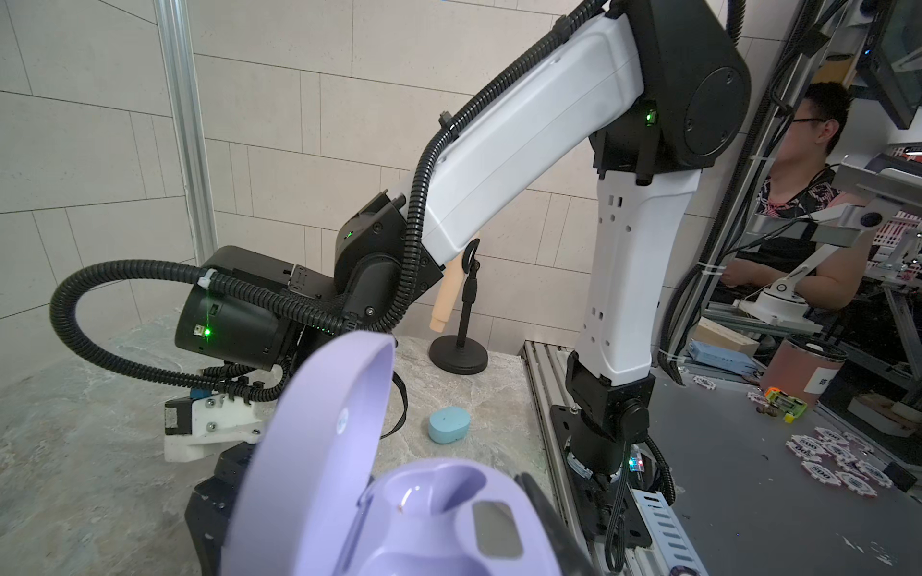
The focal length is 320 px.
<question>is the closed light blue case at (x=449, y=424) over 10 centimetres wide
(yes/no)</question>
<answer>no</answer>
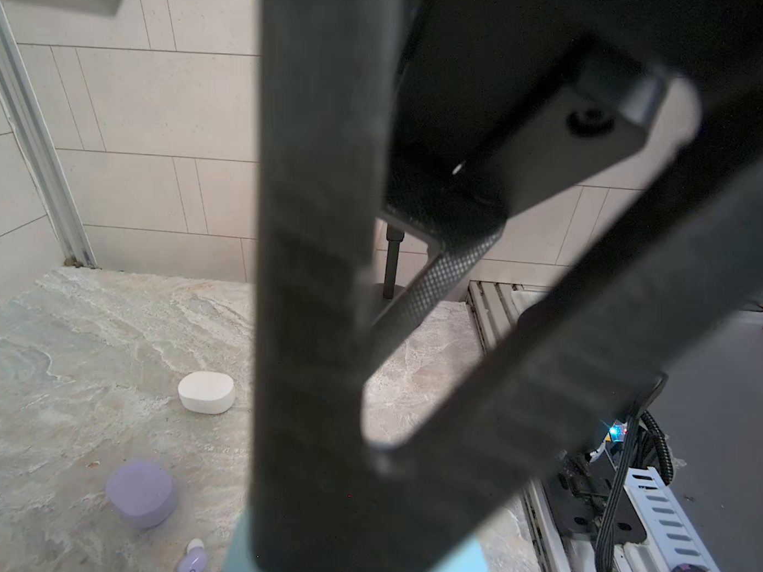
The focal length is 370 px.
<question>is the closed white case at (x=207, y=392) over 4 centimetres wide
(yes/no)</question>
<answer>yes</answer>
